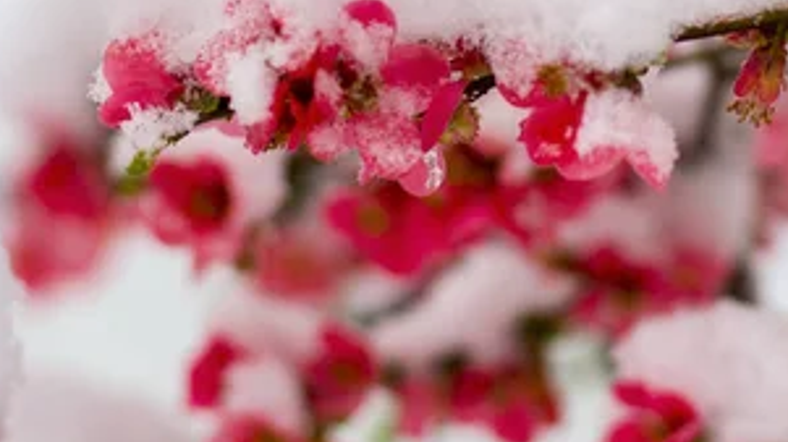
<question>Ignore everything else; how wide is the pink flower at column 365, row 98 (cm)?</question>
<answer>4.0</answer>
